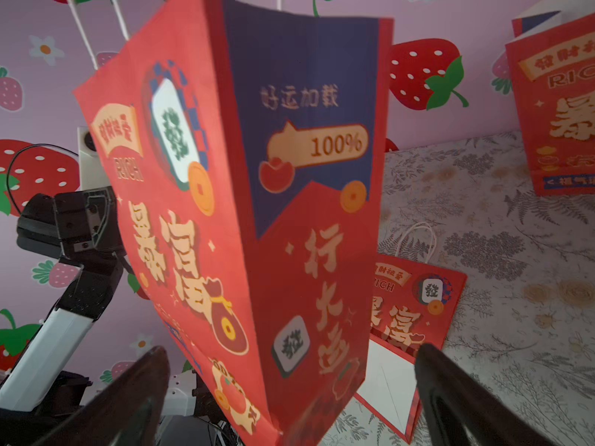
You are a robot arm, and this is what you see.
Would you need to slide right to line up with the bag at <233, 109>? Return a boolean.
false
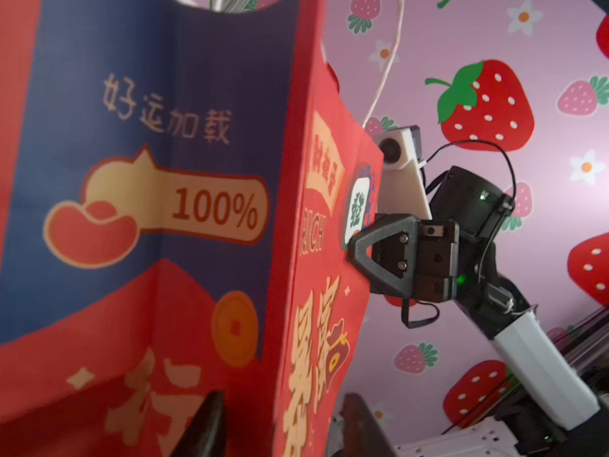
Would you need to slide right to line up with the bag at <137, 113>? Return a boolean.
false
